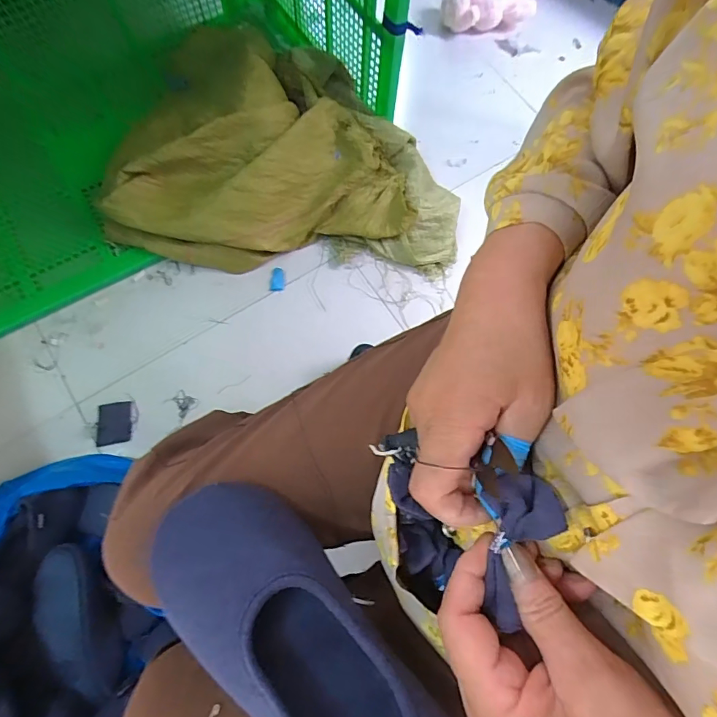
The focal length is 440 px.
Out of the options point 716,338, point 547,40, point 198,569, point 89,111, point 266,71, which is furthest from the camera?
point 547,40

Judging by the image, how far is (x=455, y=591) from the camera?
0.209 meters

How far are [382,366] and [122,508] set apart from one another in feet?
0.794

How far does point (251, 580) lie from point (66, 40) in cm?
122.2

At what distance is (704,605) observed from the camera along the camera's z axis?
0.463ft

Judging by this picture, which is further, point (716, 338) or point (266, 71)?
point (266, 71)

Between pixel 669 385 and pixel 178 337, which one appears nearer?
pixel 669 385

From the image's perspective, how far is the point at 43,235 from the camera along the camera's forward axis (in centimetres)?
92.3

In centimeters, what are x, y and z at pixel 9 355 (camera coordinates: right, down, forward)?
(-68.0, -0.5, 85.2)

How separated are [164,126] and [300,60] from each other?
32.4 centimetres

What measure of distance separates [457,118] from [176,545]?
1183 mm

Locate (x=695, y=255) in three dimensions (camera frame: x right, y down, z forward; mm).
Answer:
(123, -38, 160)

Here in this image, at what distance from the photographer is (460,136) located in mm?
1096

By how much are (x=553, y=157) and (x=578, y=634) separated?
26.4 centimetres

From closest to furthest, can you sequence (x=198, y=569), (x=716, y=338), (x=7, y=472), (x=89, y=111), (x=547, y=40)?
(x=716, y=338) → (x=198, y=569) → (x=7, y=472) → (x=89, y=111) → (x=547, y=40)

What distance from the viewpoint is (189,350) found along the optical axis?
858 mm

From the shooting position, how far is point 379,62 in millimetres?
865

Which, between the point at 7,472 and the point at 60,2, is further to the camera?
the point at 60,2

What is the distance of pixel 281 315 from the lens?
0.888 m

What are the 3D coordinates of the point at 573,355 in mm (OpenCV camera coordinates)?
(99, -2, 202)

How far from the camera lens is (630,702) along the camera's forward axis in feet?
0.549

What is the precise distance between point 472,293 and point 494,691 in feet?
0.628

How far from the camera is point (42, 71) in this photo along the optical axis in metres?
0.960
